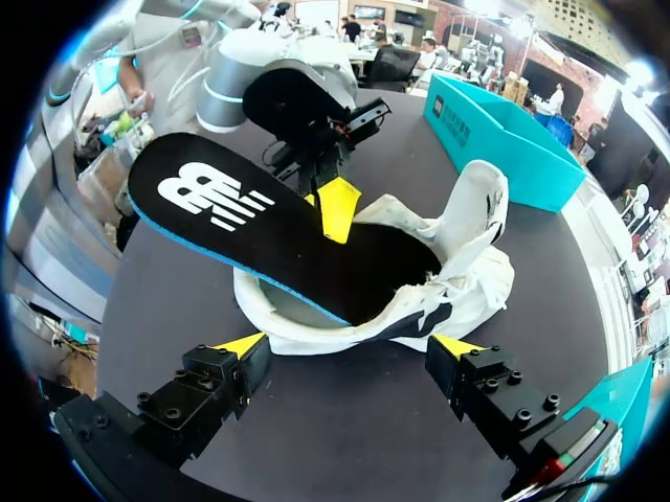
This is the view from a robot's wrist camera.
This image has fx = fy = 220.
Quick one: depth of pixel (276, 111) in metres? roughly 0.149 m
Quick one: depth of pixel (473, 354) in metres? roughly 0.070 m
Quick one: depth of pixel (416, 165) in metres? roughly 0.373 m
